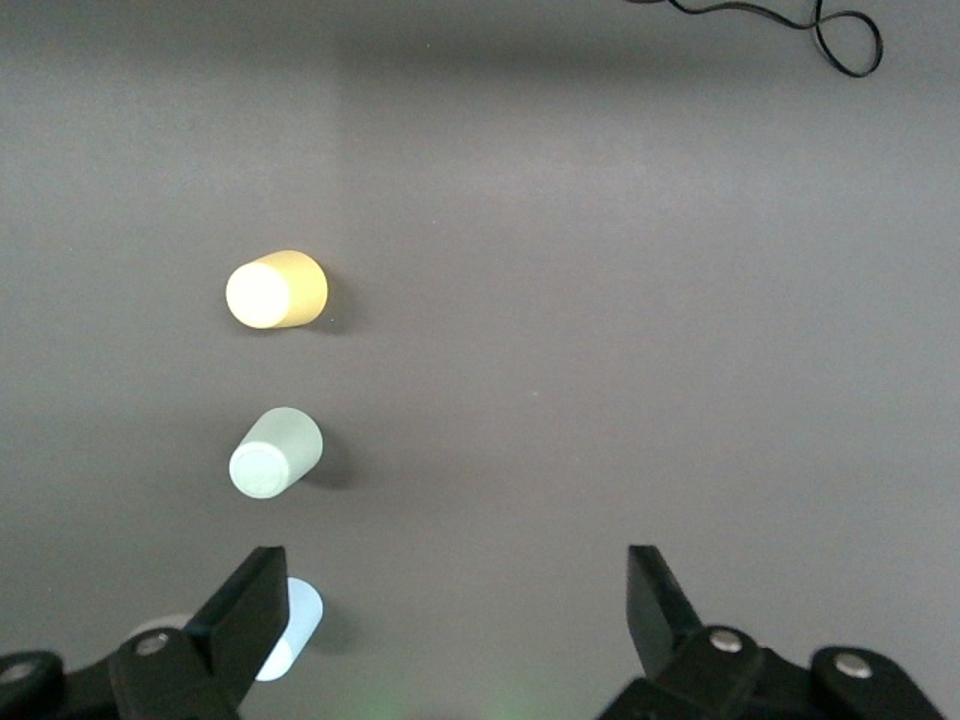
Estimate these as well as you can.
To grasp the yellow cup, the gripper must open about 2.5 inches.
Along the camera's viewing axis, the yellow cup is 19.7 inches out.
